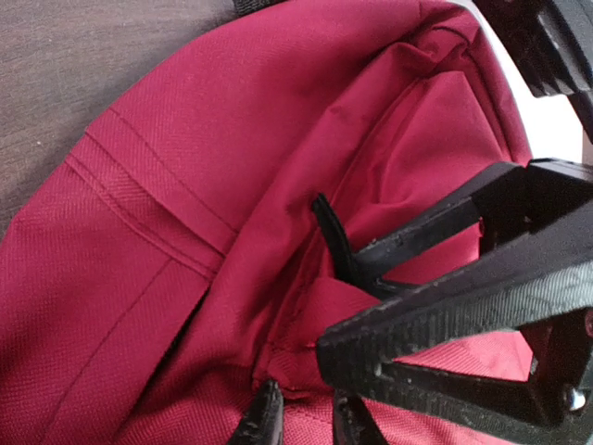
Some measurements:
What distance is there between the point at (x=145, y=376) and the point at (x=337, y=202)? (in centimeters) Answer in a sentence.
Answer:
The real-world distance between the point at (x=145, y=376) and the point at (x=337, y=202) is approximately 8.9 cm.
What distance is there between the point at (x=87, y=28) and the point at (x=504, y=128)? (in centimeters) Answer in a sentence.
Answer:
The real-world distance between the point at (x=87, y=28) and the point at (x=504, y=128) is approximately 23.8 cm.
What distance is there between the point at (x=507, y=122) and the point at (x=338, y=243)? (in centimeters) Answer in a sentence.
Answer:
The real-world distance between the point at (x=507, y=122) and the point at (x=338, y=243) is approximately 16.3 cm.
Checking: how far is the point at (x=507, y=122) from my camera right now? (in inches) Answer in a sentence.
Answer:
Measured from the camera, the point at (x=507, y=122) is 6.7 in away.
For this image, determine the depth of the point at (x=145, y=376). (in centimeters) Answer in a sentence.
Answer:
From where the picture was taken, the point at (x=145, y=376) is about 6.6 cm away.
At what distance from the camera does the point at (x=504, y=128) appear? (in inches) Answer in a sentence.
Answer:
The z-distance from the camera to the point at (x=504, y=128) is 6.8 in.
